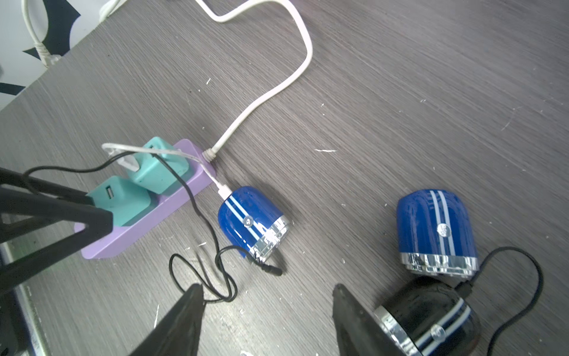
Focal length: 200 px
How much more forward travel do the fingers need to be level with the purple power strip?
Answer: Roughly 99 mm
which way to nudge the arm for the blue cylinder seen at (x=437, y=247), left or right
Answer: Right
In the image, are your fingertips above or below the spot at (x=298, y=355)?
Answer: Above
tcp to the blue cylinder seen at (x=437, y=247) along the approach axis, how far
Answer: Roughly 62 mm
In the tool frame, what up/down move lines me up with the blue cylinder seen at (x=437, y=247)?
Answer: Down 33 mm
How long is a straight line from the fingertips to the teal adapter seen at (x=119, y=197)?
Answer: Roughly 159 mm
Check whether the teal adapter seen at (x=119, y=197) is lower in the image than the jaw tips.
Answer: No
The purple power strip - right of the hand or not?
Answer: No
